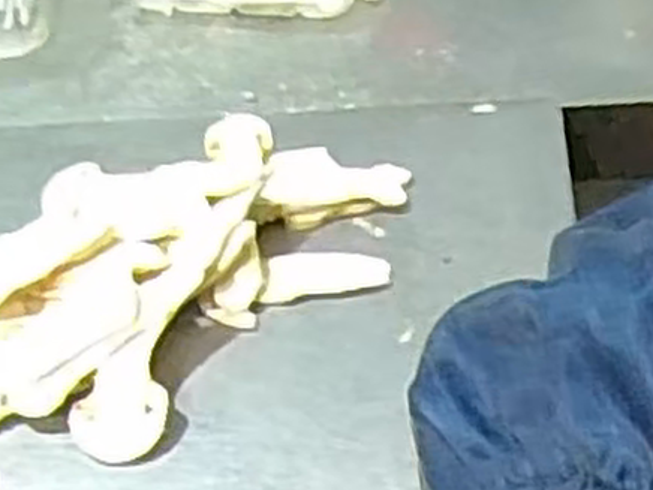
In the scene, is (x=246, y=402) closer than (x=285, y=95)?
Yes

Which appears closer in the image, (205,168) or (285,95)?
(205,168)

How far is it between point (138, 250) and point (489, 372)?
212 millimetres

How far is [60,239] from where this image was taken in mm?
461

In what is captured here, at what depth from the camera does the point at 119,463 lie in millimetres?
390

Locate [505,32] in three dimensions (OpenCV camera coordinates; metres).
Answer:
(0.090, -0.107, 0.571)

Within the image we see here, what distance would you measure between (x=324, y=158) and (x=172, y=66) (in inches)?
5.12

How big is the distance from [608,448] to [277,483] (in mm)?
165

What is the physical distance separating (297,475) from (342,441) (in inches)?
0.80

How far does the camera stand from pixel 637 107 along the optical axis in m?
0.522

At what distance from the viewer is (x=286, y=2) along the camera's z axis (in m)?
0.586

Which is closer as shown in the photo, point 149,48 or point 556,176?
point 556,176

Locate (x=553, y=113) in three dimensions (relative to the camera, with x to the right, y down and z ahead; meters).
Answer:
(0.105, -0.061, 0.526)

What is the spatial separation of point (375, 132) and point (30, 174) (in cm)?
15.0

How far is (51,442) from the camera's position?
0.399 meters

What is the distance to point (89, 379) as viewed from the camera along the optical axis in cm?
40.7

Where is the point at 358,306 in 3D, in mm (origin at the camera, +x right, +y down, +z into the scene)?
(12, 23, 433)

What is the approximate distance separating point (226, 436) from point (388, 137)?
17.1 centimetres

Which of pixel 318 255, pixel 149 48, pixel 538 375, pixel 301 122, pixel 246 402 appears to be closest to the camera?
pixel 538 375

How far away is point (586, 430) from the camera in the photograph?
0.235 meters

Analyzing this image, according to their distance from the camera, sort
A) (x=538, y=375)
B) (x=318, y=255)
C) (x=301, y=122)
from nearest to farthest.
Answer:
1. (x=538, y=375)
2. (x=318, y=255)
3. (x=301, y=122)

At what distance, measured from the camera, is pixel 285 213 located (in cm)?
46.5

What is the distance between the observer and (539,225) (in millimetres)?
458
